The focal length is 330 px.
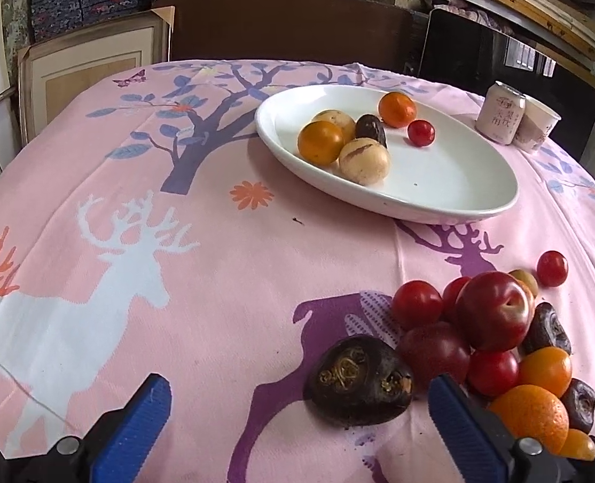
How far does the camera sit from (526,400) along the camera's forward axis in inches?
4.26

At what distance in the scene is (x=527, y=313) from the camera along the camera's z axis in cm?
12.9

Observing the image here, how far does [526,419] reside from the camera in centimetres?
10.3

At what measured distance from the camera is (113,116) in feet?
1.117

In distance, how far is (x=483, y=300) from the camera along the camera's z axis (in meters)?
0.133

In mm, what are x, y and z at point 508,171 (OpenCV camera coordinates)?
(210, -78, 276)

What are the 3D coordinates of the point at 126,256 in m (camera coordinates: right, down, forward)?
(-0.109, 0.007, 0.189)

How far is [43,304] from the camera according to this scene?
0.501 ft

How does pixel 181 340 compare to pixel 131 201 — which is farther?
pixel 131 201

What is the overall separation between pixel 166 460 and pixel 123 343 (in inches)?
2.59

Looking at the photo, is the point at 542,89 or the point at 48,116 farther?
the point at 542,89

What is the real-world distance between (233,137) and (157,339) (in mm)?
216

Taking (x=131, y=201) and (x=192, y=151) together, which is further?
(x=192, y=151)

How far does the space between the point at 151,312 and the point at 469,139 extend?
365 millimetres

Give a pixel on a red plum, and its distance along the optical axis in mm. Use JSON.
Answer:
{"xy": [496, 310], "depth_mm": 127}

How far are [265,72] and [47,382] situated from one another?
49.4cm

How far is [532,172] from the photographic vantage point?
372 mm

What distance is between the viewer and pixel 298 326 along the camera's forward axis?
170 mm

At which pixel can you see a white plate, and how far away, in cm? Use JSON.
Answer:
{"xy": [464, 188], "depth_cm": 28.5}
